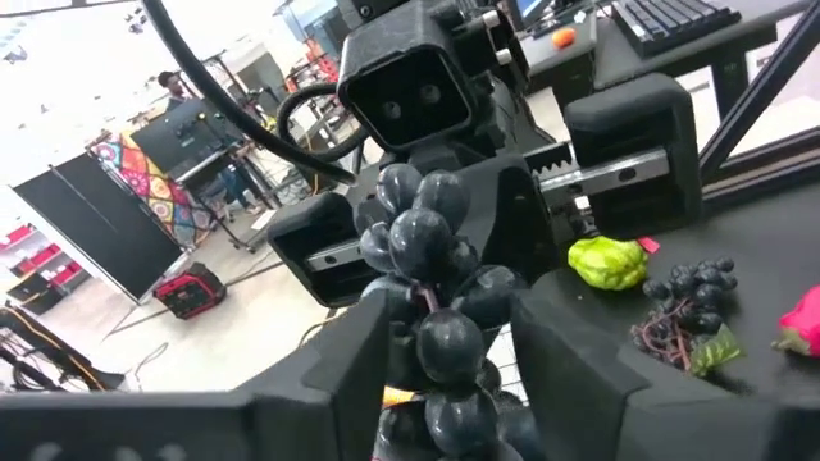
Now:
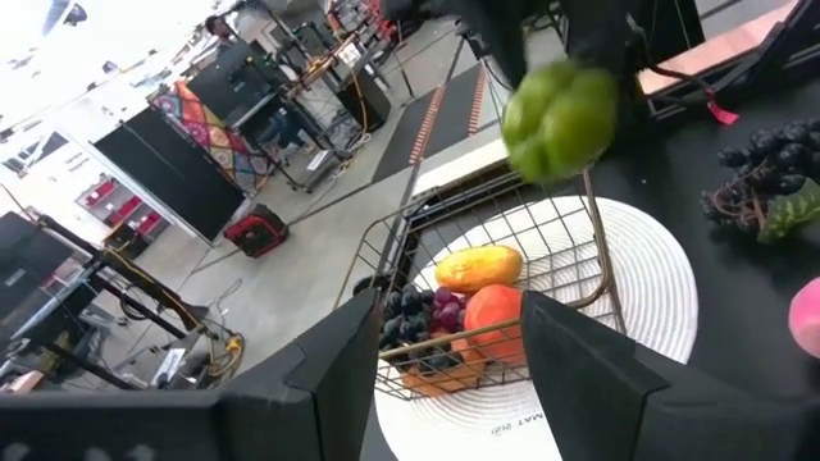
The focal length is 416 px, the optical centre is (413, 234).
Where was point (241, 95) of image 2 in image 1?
[189, 150]
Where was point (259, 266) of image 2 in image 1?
[189, 329]
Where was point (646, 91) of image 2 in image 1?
[580, 208]
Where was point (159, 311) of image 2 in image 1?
[61, 381]
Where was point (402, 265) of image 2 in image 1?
hidden
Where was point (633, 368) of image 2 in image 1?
on the gripper
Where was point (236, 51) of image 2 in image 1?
[188, 107]
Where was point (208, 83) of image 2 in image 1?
[154, 136]
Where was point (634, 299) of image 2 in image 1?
hidden
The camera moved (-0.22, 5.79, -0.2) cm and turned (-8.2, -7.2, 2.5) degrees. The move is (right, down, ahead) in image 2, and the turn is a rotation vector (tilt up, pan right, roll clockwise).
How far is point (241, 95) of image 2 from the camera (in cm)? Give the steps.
Same point in image 1: (189, 150)
Lens distortion: small
Corrected for the turn = (189, 150) rotated by (8.2, 7.2, -2.5) degrees = (241, 101)
Shift in y = 101 − 95 = 6 px, too small to triangulate
Depth by eye ≈ 381.0 cm
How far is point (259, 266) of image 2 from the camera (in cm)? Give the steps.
Same point in image 1: (189, 329)
Lens distortion: small
Corrected for the turn = (189, 329) rotated by (8.2, 7.2, -2.5) degrees = (259, 272)
Shift in y = 272 − 266 = 6 px, too small to triangulate
Depth by eye ≈ 369.7 cm
